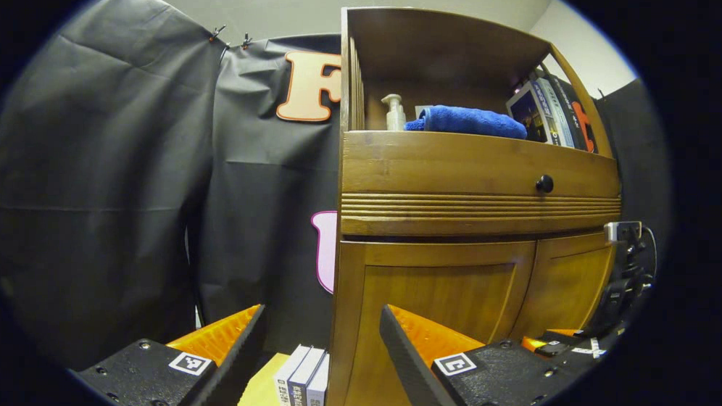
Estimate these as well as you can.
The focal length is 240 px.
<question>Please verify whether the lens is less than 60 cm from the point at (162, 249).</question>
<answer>Yes</answer>
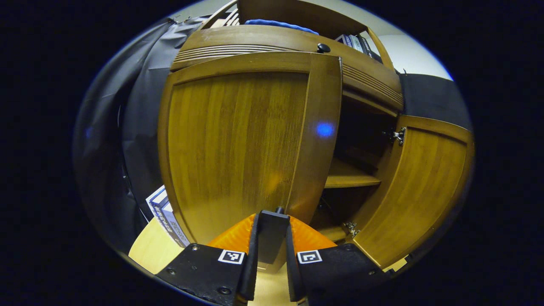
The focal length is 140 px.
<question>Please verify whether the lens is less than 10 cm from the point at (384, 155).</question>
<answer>No</answer>
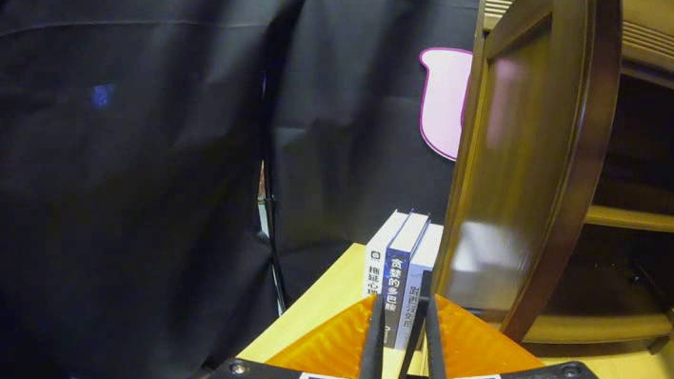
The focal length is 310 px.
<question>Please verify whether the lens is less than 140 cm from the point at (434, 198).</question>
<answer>Yes</answer>
